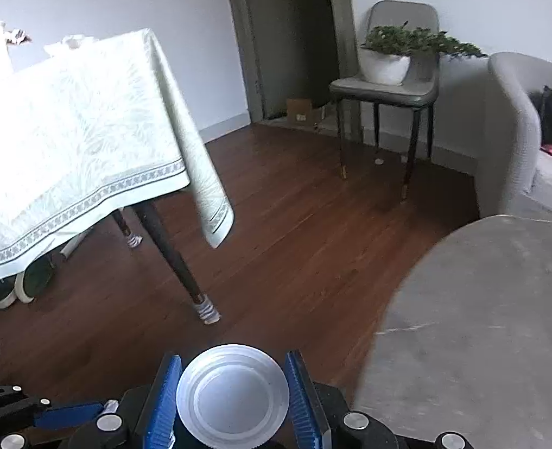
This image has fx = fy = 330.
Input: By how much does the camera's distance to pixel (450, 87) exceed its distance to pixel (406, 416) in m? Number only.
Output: 1.19
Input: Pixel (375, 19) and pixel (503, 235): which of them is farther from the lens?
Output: pixel (375, 19)
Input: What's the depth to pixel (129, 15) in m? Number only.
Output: 1.44
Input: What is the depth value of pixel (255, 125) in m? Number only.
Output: 2.32
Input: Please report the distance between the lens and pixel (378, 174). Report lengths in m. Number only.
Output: 1.51
